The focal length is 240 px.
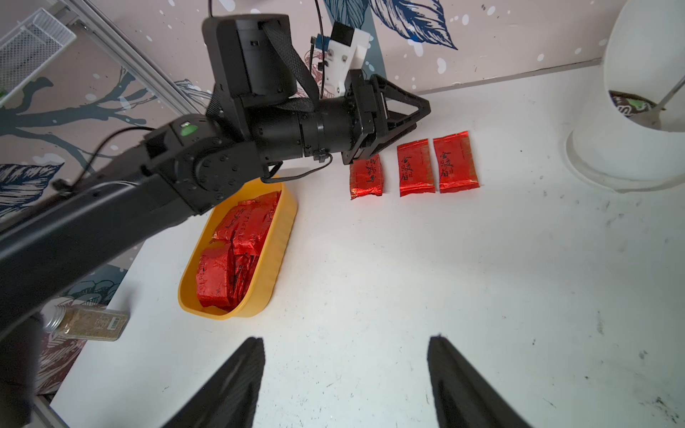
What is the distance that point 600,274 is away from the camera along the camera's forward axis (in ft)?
0.86

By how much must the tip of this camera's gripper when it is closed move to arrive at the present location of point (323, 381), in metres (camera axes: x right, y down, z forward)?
(-0.027, 0.160, 0.224)

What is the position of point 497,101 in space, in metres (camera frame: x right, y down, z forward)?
(0.267, -0.177, 0.416)

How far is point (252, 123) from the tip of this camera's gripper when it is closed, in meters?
0.20

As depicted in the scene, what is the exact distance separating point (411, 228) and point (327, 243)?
0.467 ft

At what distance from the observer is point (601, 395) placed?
0.23 m

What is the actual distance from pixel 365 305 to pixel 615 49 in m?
0.39

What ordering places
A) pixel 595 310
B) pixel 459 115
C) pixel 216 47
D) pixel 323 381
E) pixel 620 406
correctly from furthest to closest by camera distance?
pixel 459 115 → pixel 323 381 → pixel 595 310 → pixel 620 406 → pixel 216 47

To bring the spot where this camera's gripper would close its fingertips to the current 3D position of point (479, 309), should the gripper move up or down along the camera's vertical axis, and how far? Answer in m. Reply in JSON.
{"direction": "down", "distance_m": 0.060}

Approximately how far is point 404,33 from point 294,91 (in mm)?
355

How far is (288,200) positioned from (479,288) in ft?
1.05

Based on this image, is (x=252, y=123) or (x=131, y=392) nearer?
(x=252, y=123)

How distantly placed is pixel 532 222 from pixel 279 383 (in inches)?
15.68

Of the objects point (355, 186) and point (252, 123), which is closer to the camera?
point (252, 123)

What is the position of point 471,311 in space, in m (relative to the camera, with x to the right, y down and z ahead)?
(0.157, 0.113, 0.292)

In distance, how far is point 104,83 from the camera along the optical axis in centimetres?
59.7

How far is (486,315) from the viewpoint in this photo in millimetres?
285

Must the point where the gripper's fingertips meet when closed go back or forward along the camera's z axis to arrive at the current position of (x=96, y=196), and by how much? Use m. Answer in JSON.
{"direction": "forward", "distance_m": 0.073}

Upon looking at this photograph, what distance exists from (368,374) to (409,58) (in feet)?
1.76

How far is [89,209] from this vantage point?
0.17m

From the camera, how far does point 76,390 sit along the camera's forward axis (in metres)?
0.48

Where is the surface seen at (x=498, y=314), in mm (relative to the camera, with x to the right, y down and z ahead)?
(182, 113, 281)

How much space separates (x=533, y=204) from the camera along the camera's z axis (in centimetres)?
32.0

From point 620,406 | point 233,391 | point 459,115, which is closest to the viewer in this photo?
point 233,391

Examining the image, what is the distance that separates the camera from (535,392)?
242mm

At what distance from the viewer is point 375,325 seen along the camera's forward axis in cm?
32.6

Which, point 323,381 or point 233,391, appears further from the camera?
point 323,381
